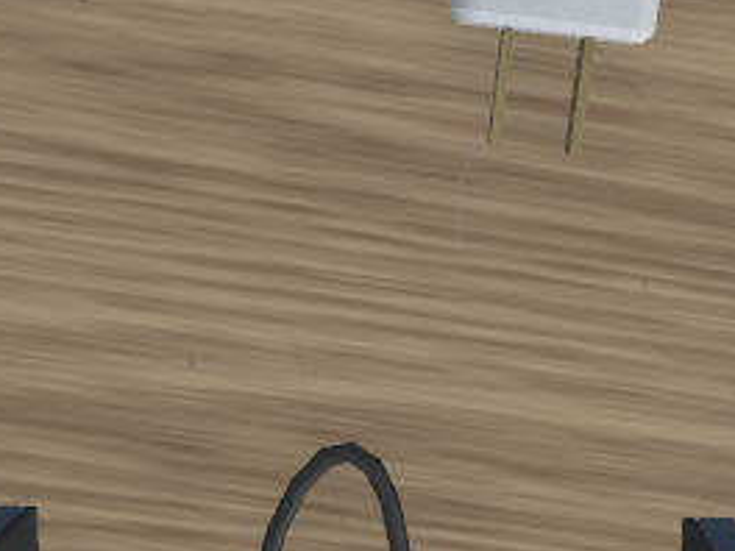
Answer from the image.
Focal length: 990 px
The distance from the camera to pixel <691, 107> is 16 centimetres.
The distance from the camera to pixel <691, 262> is 17 centimetres.
The distance from the camera to pixel <622, 452> is 17 centimetres.
The distance from the camera to pixel <129, 115> is 17 centimetres.
The distance from the camera to pixel <318, 402> is 18 centimetres.
The distance from the camera to pixel <246, 23> is 16 centimetres.
The distance from the camera to pixel <446, 137> is 16 centimetres.
The estimated distance from pixel <691, 107> to pixel <622, 452> is 6 centimetres.
